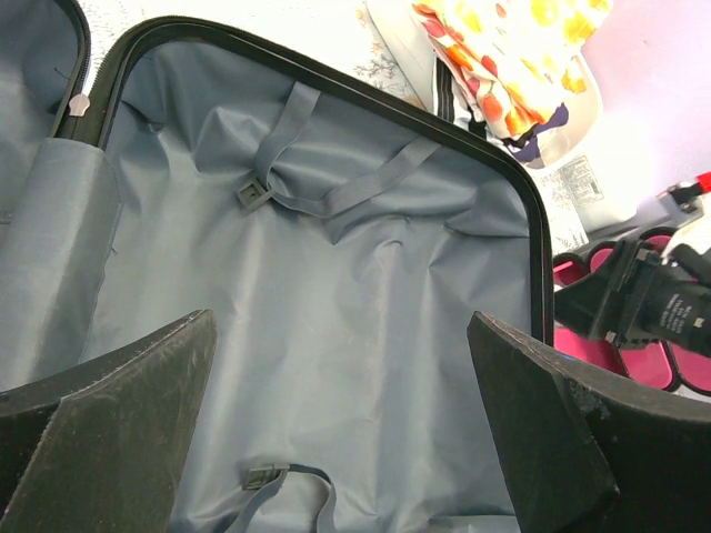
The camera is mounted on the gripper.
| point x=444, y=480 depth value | 43 cm |
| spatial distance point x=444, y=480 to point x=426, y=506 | 3 cm |
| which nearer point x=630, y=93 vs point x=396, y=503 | Point x=396, y=503 |
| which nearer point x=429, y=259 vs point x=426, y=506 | Point x=426, y=506 |
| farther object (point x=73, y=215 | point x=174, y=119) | Point x=174, y=119 |
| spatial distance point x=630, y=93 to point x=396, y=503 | 63 cm |
